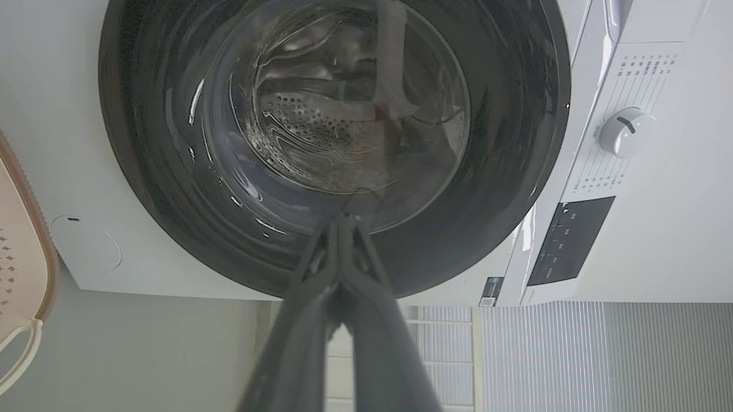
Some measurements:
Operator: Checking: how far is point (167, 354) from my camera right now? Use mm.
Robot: 962 mm.
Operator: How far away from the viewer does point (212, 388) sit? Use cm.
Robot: I'd say 125.6 cm.
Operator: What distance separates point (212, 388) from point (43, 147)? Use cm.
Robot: My estimate is 108.3 cm.
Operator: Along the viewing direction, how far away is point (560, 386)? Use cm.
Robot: It's roughly 165.2 cm from the lens.
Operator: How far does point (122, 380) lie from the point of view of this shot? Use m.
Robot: It's 0.772 m away.
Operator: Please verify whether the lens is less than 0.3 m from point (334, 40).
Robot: No.
